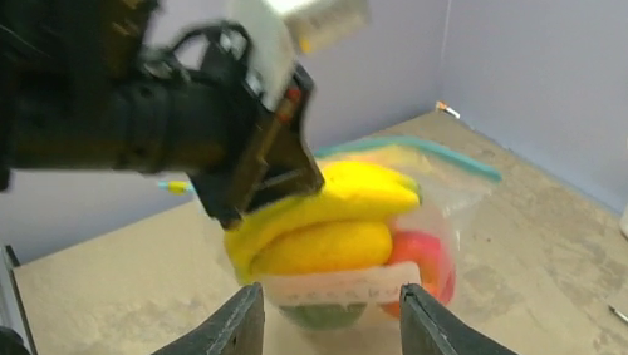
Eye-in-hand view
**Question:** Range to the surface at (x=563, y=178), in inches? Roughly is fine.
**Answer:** Approx. 31 inches

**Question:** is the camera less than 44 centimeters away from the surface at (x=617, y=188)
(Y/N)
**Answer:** N

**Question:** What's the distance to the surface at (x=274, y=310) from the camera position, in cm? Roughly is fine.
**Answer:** Approx. 61 centimeters

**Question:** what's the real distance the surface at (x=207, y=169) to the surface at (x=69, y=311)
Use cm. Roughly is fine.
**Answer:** Approx. 42 centimeters

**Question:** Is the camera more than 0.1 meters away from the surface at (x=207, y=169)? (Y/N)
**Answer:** Y

